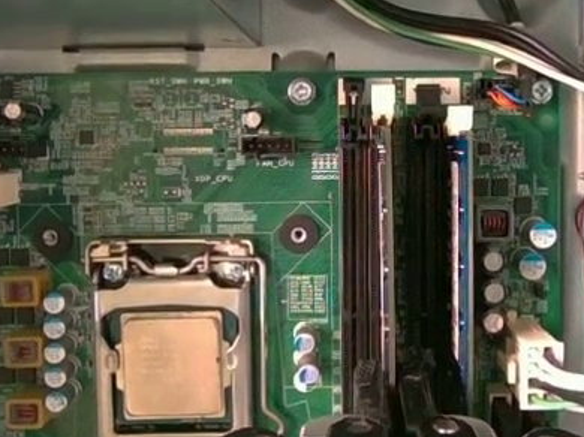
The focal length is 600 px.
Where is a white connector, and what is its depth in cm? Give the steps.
Location: (527, 341)
Endpoints: (533, 319), (533, 409)
Apparent span = 409 - 319 = 90 px
Real span ≈ 2.4 cm
Distance from the camera = focal length * real span / apparent span = 600 * 2.4 / 90 = 16.0 cm
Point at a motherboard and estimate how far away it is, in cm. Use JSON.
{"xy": [138, 264], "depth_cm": 17.8}
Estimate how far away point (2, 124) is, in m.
0.18
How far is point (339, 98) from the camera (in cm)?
18.0
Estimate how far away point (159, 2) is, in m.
0.12
